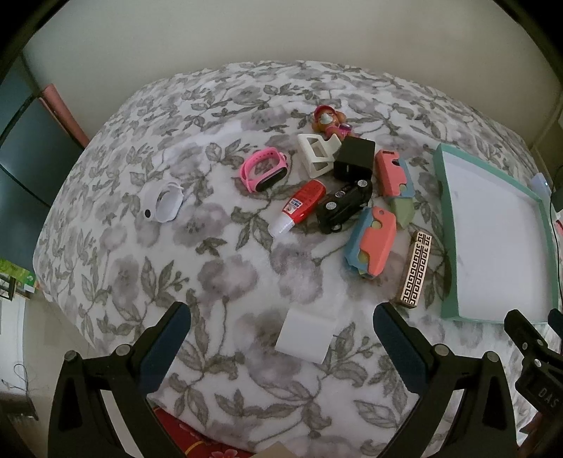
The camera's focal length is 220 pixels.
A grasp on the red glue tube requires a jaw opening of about 25 millimetres.
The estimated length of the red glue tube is 76 millimetres.
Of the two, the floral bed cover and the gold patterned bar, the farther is the floral bed cover.
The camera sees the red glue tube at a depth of 215 millimetres.
